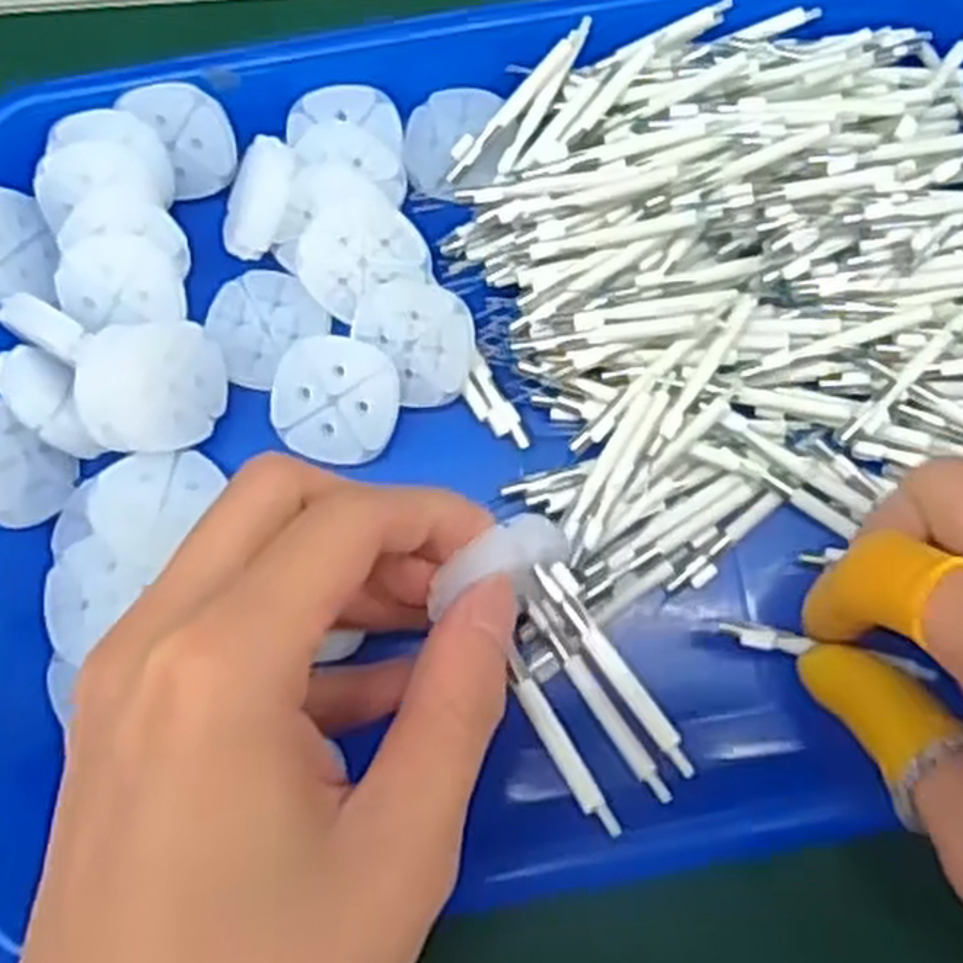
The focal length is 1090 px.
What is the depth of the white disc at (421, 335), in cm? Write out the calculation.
Edge pixels: (413, 278), (413, 408)
Physical size ≈ 3.7 cm
Apparent size = 408 - 278 = 130 px
Distance from the camera = focal length * physical size / apparent size = 1090 * 3.7 / 130 = 31.0 cm
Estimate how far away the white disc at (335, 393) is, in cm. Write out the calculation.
Edge pixels: (335, 335), (335, 466)
Physical size ≈ 3.7 cm
Apparent size = 466 - 335 = 131 px
Distance from the camera = focal length * physical size / apparent size = 1090 * 3.7 / 131 = 30.8 cm
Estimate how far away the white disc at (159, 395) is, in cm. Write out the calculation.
Edge pixels: (73, 386), (228, 386)
Physical size ≈ 4.2 cm
Apparent size = 228 - 73 = 155 px
Distance from the camera = focal length * physical size / apparent size = 1090 * 4.2 / 155 = 29.5 cm
